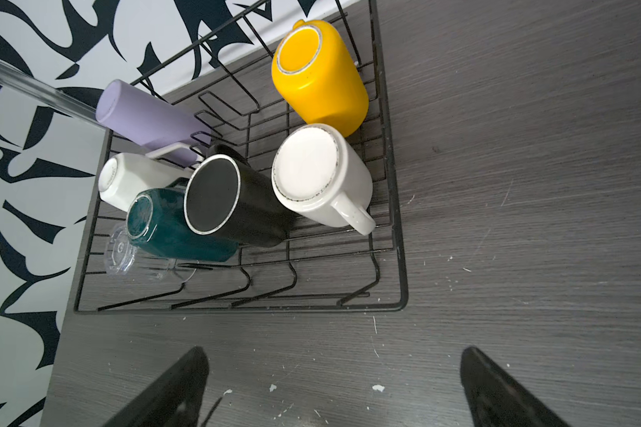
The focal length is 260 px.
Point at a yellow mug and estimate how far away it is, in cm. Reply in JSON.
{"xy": [317, 79], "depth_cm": 24.8}
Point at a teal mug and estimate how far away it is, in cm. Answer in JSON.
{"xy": [159, 231], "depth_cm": 27.3}
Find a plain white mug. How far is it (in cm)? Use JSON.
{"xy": [322, 181], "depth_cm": 22.8}
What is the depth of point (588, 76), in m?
0.26
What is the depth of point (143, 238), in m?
0.27
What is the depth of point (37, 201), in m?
0.59
